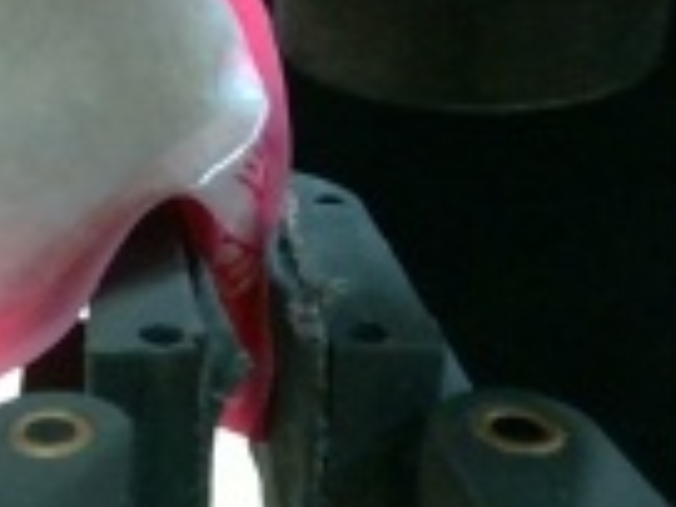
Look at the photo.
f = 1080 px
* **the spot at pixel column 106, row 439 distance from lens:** 70 mm.
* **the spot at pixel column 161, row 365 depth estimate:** 80 mm.
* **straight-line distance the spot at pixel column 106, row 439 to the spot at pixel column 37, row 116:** 30 mm.
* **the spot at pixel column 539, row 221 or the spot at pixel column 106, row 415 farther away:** The spot at pixel column 539, row 221.
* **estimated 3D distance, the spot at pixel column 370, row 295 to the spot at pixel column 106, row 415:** 26 mm.
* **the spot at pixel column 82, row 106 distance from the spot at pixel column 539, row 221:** 336 mm.
